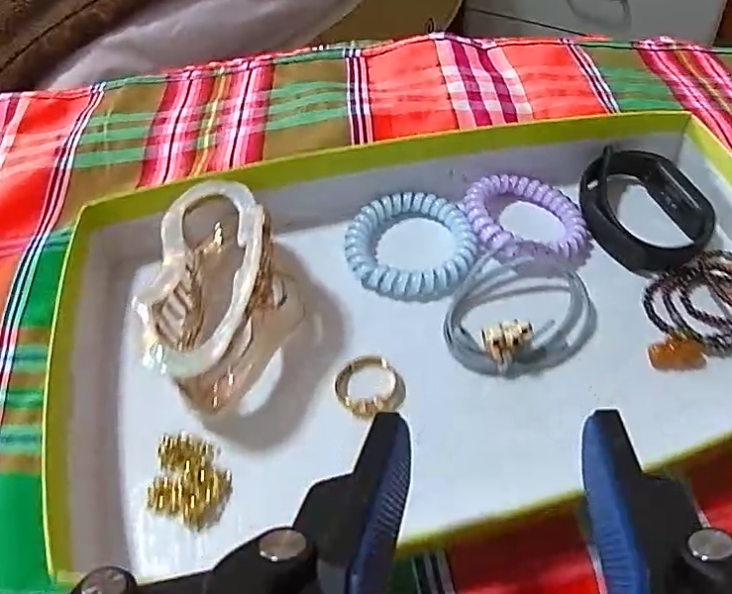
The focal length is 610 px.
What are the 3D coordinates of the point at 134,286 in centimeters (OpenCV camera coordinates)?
(-9.7, -0.3, 24.1)

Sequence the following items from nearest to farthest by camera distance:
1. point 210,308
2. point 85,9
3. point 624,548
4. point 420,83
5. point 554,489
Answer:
point 624,548
point 554,489
point 210,308
point 420,83
point 85,9

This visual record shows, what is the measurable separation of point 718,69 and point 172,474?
38.8 centimetres

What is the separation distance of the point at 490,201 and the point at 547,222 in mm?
26

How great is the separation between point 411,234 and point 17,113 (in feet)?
0.86

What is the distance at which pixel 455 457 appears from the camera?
18.8 cm

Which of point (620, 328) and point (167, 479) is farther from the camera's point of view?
point (620, 328)

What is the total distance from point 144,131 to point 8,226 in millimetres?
88

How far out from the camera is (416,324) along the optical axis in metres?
0.22

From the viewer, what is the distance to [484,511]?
0.580 feet

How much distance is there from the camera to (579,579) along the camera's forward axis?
0.16m

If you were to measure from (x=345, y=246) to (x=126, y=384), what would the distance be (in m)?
0.10

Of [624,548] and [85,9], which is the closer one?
[624,548]

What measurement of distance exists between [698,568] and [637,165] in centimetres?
22.9

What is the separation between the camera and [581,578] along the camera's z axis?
0.16m

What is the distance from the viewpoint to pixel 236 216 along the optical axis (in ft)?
0.75

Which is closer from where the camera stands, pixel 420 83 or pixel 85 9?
pixel 420 83

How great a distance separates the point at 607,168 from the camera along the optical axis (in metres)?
0.25

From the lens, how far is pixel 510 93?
30.4cm

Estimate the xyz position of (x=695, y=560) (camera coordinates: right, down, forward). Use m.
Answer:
(0.043, 0.037, 0.069)

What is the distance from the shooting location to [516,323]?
0.674ft

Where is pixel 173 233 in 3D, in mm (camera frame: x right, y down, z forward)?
(-70, -22, 213)

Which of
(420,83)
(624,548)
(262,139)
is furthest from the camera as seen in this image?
(420,83)
